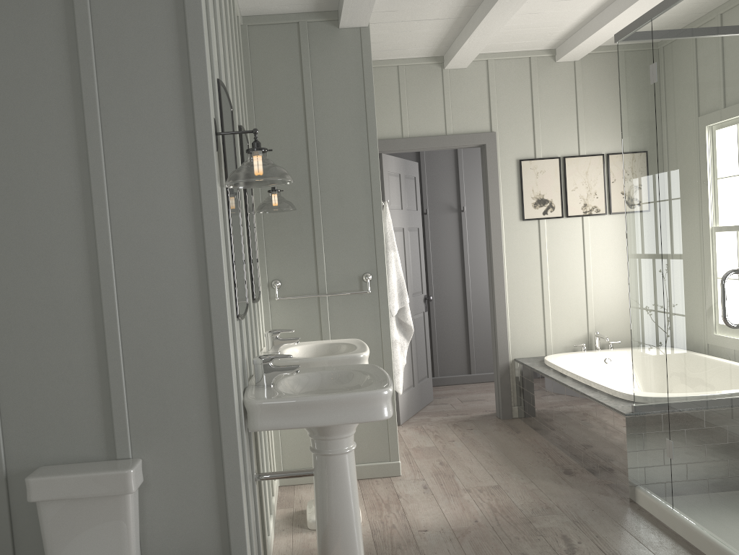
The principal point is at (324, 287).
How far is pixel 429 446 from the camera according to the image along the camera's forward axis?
4.41 meters

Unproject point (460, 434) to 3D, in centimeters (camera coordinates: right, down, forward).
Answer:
(98, 107, 463)

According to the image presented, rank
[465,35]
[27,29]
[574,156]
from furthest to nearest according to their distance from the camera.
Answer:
[574,156] → [465,35] → [27,29]

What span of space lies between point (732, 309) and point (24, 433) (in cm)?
258

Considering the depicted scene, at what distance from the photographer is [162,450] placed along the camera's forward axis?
205 cm

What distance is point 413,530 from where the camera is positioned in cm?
313

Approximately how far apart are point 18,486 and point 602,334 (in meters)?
4.27

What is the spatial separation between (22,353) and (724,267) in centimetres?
257

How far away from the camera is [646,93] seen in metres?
2.92

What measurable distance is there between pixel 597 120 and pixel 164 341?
4088mm

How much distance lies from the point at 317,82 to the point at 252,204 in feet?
2.92

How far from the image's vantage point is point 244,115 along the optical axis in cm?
337

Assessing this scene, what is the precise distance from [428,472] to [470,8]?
2.82 metres

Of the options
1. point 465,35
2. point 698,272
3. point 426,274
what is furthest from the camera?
point 426,274

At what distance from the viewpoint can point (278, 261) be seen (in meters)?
3.80

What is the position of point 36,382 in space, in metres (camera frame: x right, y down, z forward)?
(-0.92, 0.30, 2.03)

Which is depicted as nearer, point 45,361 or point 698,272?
point 45,361

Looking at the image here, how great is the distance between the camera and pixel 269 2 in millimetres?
3519

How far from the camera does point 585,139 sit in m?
4.85

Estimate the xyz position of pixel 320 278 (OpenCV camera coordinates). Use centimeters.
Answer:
(-2, -5, 380)

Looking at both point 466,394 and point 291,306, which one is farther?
point 466,394

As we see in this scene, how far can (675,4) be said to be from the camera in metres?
2.66

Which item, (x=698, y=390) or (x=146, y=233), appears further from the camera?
(x=698, y=390)
